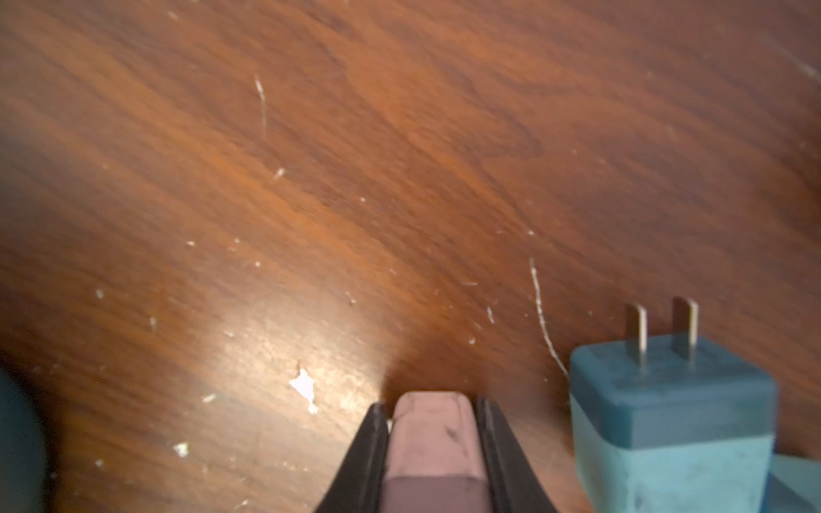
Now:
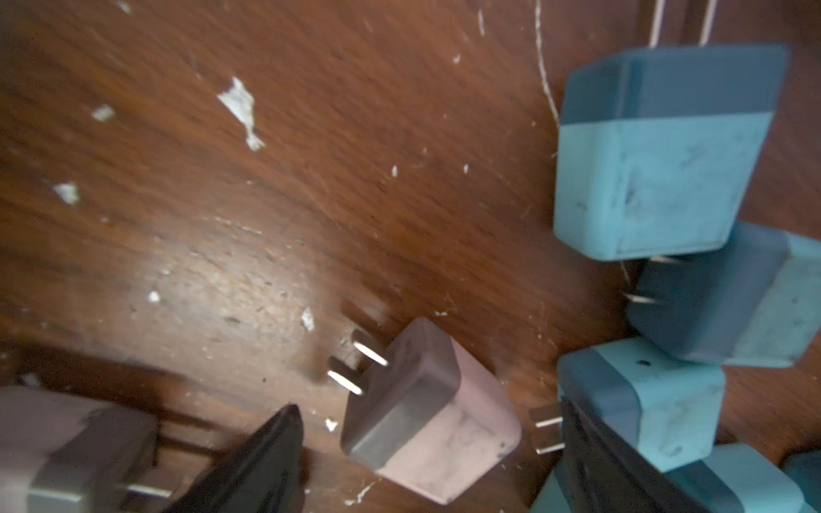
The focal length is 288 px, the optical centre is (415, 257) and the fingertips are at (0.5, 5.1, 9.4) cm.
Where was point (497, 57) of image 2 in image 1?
[506, 336]
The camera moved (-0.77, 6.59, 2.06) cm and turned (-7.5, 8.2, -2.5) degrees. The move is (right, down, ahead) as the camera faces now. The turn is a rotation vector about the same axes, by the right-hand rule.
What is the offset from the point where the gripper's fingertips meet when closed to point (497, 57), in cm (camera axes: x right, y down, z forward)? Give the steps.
In image 1: (506, 336)
Lens distortion: small
Without the rotation = (506, 336) rotated by (7.5, -8.2, 2.5) degrees = (458, 297)
Parallax in y = 297 - 57 = 240 px
Pixels from centre = 297 - 257 = 40 px
Depth = (focal length * move down - pixels from centre * move ahead) / parallax = (288 * 6.59 - 40 * 2.06) / 240 = (1897.92 - 82.4) / 240 = 1815.52 / 240 = 7.6 cm
Right of the camera: about 2.2 cm
Down from the camera: about -4.9 cm
From the fingertips = (right, down, depth) - fingertips = (2.2, -4.9, 7.6) - (0.5, 5.1, 9.4) = (1.7, -10.0, -1.8) cm
Between the fingers? no
